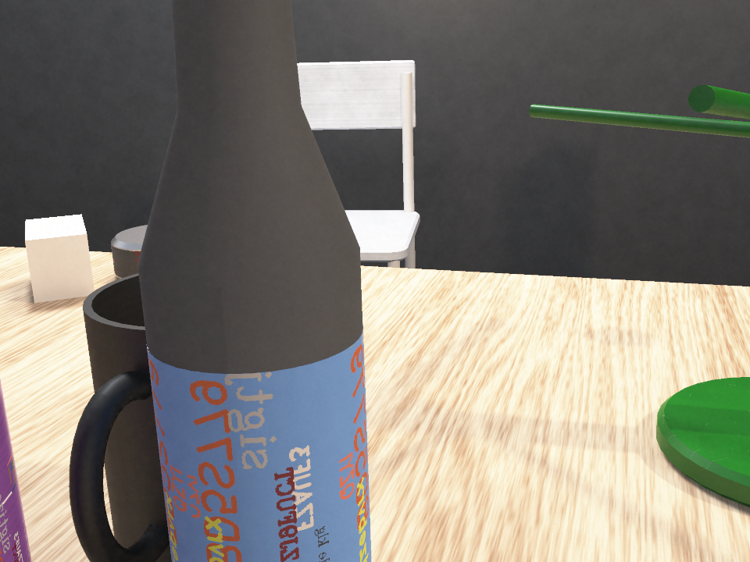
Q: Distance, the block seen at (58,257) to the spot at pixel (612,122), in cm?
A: 43.4 cm.
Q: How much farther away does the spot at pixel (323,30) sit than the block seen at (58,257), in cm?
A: 217.0 cm.
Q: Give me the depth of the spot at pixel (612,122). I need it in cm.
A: 41.0 cm.
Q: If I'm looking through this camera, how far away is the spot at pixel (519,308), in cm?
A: 60.1 cm.
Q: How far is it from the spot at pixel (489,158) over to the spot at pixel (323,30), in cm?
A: 70.6 cm.
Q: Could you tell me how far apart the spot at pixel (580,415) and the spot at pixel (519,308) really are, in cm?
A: 17.3 cm.
